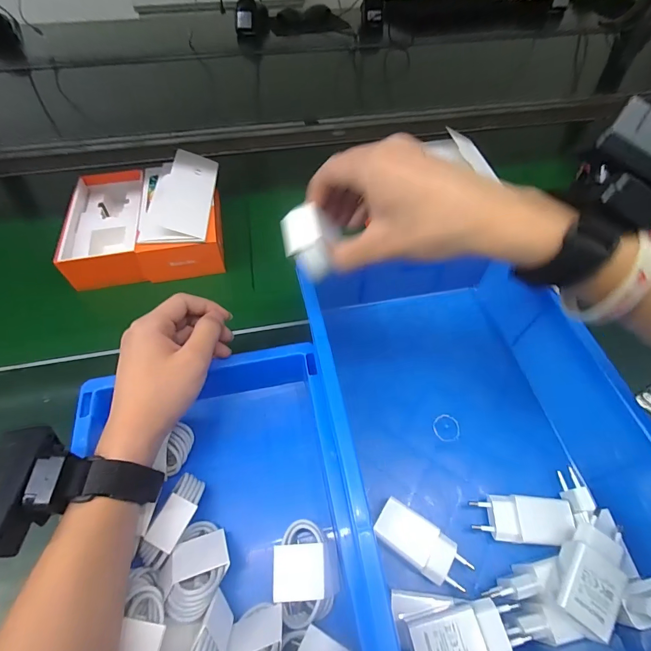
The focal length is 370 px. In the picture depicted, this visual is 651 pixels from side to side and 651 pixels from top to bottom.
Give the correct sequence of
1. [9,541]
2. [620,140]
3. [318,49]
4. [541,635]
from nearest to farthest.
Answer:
[620,140]
[9,541]
[541,635]
[318,49]

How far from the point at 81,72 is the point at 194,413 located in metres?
1.190

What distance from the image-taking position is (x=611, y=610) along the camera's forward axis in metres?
0.243

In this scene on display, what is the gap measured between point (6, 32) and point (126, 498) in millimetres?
1431

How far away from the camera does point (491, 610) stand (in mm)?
253

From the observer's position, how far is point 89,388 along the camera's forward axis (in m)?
0.321

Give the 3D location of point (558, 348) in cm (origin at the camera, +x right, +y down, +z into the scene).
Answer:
(22.1, 2.2, 34.6)

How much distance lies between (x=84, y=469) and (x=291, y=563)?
6.42 inches

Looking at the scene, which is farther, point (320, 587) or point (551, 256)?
point (320, 587)

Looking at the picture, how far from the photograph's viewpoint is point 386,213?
0.755 feet

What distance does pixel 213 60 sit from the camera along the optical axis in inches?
41.81

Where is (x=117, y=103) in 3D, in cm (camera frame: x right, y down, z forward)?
(-63.4, -67.7, 111.5)

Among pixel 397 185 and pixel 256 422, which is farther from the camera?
pixel 256 422

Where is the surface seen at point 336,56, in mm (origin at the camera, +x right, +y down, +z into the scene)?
(33, -776, 1054)

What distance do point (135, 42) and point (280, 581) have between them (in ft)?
4.262

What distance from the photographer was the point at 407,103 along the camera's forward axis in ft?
3.508

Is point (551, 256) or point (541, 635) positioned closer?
point (551, 256)

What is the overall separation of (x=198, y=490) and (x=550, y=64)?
1705 millimetres

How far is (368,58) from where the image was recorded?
115.8 cm

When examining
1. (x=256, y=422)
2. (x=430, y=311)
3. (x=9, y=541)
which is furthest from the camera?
(x=430, y=311)

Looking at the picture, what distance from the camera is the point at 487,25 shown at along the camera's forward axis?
1.224 meters

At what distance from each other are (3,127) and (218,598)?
1.405m

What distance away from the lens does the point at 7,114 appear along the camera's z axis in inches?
41.97
